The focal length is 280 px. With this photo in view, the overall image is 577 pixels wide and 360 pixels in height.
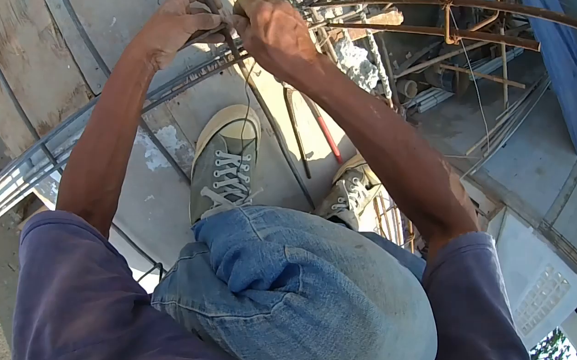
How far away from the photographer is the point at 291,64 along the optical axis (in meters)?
0.28

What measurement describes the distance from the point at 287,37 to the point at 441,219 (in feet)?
0.81

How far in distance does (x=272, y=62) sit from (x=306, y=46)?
0.04 metres

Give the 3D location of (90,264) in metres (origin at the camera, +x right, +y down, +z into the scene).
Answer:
(-0.164, 0.078, 0.190)

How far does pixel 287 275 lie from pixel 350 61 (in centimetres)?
43.5

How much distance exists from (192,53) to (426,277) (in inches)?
17.18

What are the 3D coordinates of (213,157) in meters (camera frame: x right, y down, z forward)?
(-0.117, -0.036, 0.433)

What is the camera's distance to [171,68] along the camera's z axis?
1.300 feet

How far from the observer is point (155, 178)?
0.47 meters

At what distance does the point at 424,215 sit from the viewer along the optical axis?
0.867ft

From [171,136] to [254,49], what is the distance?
23.0 centimetres

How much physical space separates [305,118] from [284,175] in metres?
0.12

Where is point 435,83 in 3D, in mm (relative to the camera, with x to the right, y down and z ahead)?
(3204, -1927, 5187)

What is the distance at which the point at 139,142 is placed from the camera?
420mm

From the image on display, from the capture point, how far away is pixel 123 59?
255 millimetres

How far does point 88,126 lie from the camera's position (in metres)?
0.25

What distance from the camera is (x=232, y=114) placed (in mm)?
414

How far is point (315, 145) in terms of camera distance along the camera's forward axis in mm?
530
